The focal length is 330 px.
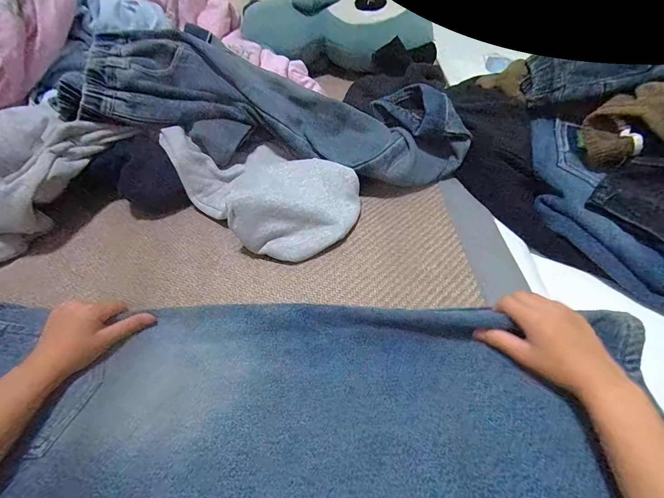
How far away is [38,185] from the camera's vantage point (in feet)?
1.429

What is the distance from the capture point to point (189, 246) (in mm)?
459

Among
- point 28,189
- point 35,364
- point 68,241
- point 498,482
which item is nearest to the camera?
point 498,482

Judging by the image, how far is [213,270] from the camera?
1.416ft

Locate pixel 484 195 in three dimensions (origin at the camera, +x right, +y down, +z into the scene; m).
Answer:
(0.231, -0.082, 0.499)

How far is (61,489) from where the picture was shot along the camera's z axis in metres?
0.254

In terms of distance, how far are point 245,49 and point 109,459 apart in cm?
72.2

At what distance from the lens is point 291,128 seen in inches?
21.44

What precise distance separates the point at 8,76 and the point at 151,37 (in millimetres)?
365

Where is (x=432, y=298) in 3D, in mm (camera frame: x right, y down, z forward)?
(118, 58, 389)

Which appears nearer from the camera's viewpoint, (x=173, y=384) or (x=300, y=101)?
(x=173, y=384)

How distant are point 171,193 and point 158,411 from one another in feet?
1.089

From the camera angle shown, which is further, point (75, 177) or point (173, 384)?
point (75, 177)

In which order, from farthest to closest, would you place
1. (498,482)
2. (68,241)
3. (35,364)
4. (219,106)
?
(219,106) → (68,241) → (35,364) → (498,482)

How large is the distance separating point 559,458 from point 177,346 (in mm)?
352

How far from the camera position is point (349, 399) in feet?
0.995

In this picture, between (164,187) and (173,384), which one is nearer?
(173,384)

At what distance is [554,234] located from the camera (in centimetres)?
43.7

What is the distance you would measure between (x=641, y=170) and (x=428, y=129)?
0.278m

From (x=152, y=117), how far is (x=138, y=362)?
370 millimetres

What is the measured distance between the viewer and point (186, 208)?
0.511 meters

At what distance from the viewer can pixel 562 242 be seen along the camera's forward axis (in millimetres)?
431

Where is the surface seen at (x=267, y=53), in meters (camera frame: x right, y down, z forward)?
(-0.139, -0.420, 0.707)
